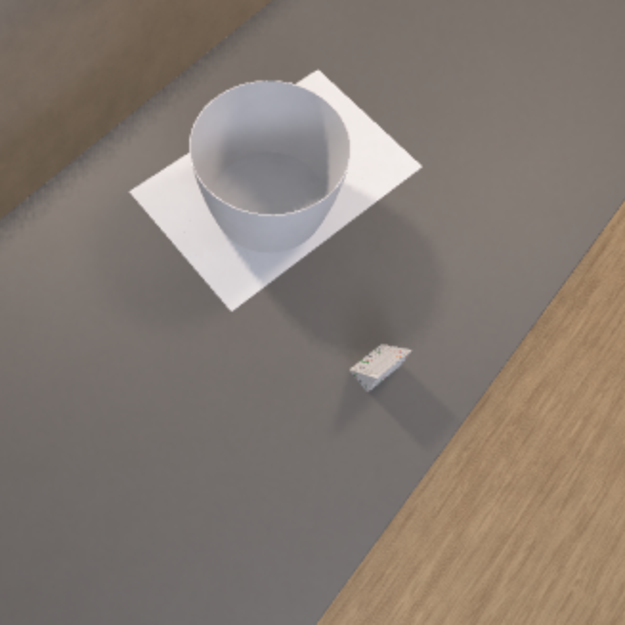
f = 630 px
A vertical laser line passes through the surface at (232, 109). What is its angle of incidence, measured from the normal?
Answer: approximately 85°
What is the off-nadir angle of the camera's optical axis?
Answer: approximately 20°
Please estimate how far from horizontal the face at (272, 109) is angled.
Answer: approximately 84°
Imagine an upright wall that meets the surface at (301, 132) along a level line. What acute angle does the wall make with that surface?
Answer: approximately 9°
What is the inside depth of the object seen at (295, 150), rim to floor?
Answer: approximately 6.1 inches
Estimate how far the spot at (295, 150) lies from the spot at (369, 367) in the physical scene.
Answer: approximately 15.4 inches
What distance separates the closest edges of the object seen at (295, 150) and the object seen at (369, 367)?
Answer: approximately 7.9 inches
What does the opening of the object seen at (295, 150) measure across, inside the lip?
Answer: approximately 8.9 inches
